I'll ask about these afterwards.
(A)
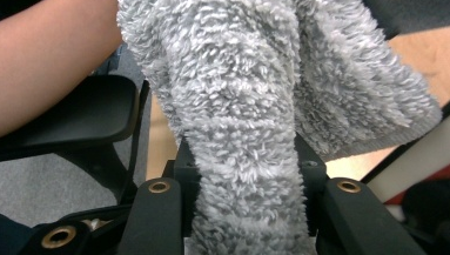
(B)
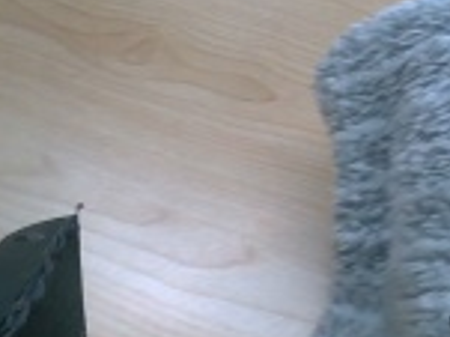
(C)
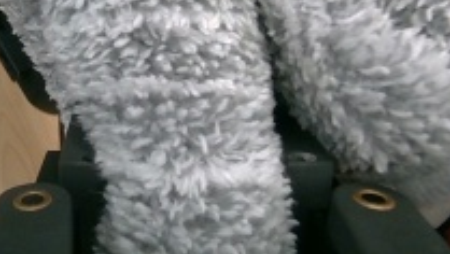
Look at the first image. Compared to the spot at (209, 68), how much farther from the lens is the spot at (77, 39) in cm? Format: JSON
{"value_cm": 15.6}
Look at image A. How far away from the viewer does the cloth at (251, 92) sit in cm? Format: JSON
{"value_cm": 7.3}
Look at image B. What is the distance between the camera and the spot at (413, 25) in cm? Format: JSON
{"value_cm": 15.2}
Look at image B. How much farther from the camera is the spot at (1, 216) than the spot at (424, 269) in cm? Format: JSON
{"value_cm": 9.8}
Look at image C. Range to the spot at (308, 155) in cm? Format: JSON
{"value_cm": 8.3}
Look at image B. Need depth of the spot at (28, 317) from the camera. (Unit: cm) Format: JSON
{"value_cm": 7.2}
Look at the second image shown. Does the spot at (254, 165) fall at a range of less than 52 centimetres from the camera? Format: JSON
{"value": true}
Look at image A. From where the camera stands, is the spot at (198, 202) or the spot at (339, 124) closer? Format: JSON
{"value": "spot at (198, 202)"}
